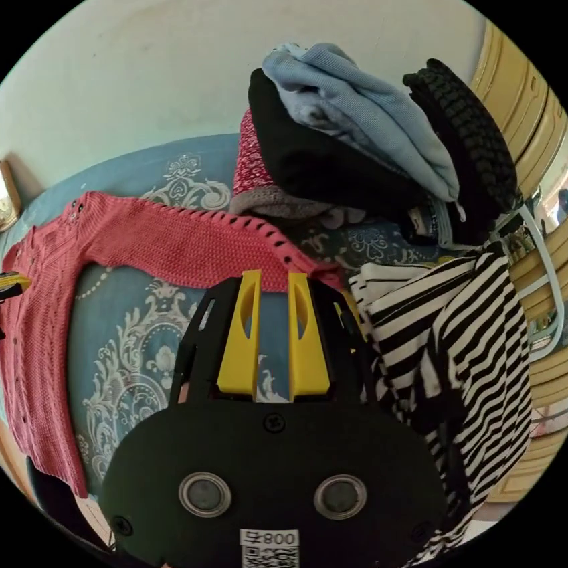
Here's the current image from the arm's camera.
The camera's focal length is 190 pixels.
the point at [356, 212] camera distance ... 286 mm
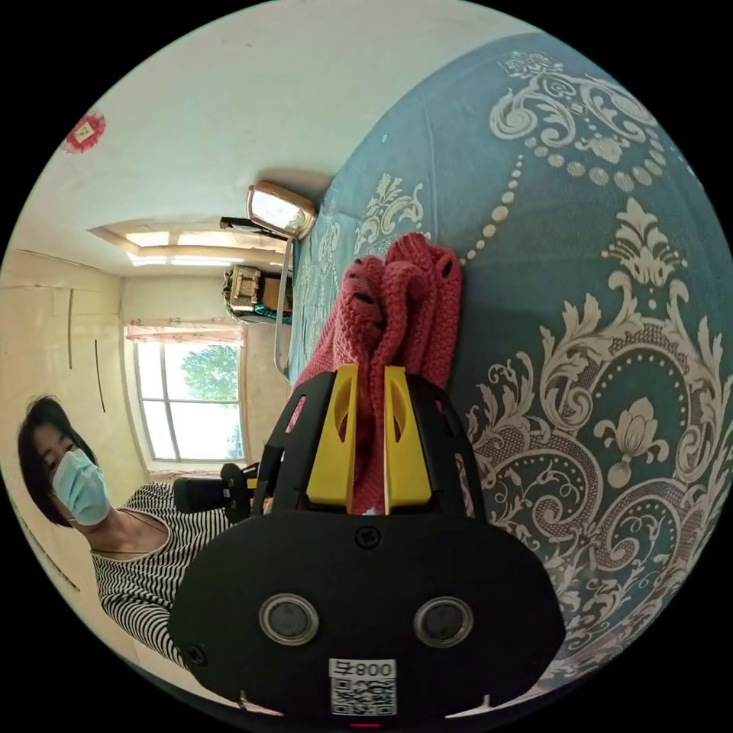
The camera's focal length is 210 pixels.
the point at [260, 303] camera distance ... 2198 mm
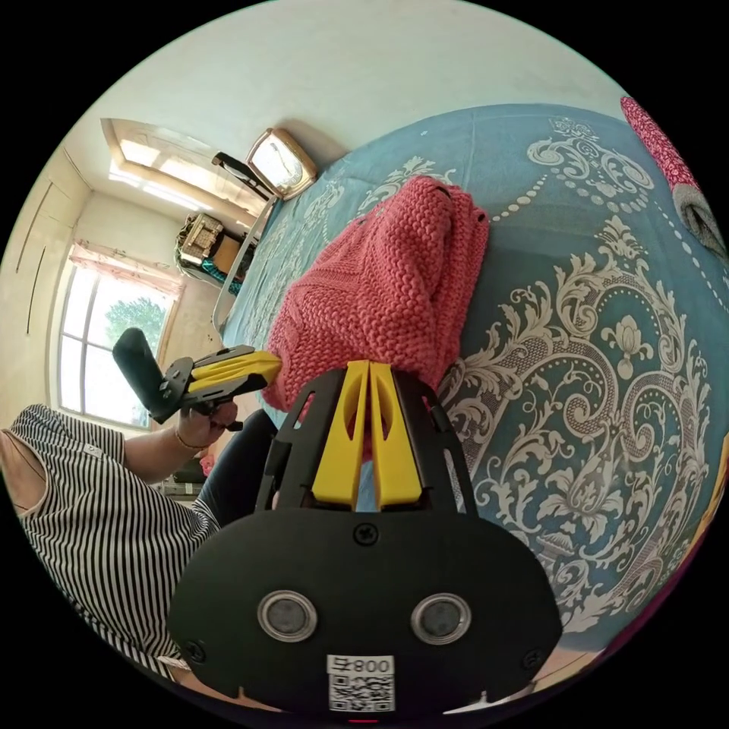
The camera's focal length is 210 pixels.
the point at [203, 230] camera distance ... 1435 mm
